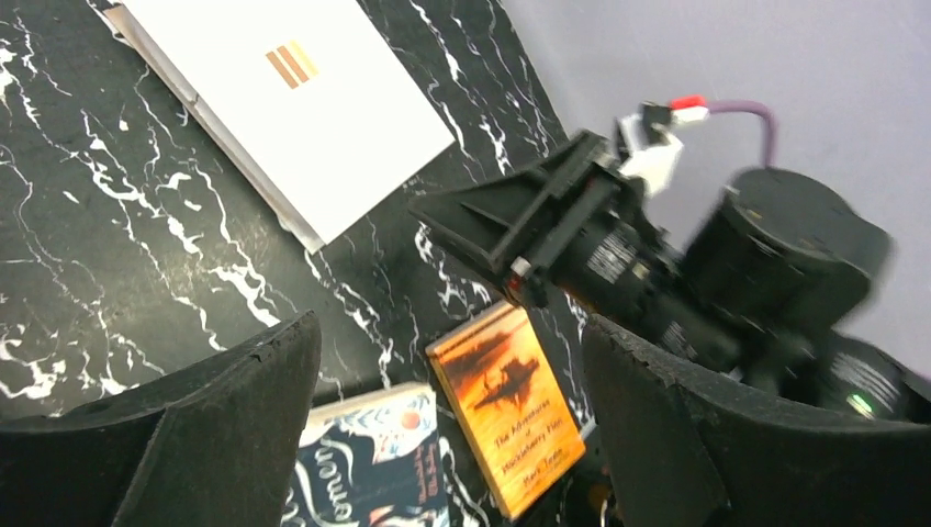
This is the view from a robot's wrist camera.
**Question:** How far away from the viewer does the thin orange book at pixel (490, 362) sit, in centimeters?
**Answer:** Measured from the camera, the thin orange book at pixel (490, 362) is 43.7cm away.

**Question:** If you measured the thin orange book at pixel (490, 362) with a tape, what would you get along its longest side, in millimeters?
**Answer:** Physically, the thin orange book at pixel (490, 362) is about 179mm in length.

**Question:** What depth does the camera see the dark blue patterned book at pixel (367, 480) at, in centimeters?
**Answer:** The camera is separated from the dark blue patterned book at pixel (367, 480) by 33.6cm.

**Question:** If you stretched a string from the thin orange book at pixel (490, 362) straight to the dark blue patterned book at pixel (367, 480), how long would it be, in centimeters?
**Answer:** The straight-line distance between the thin orange book at pixel (490, 362) and the dark blue patterned book at pixel (367, 480) is 15.2cm.

